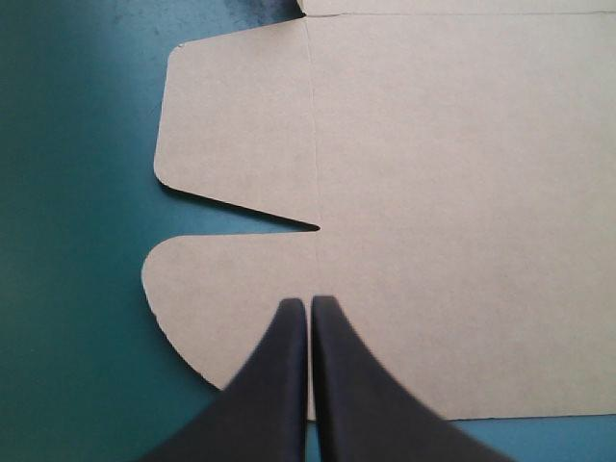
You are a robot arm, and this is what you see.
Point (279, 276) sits 10 in from the camera.
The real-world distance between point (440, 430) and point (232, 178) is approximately 9 in.
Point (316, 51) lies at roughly 14 in from the camera.
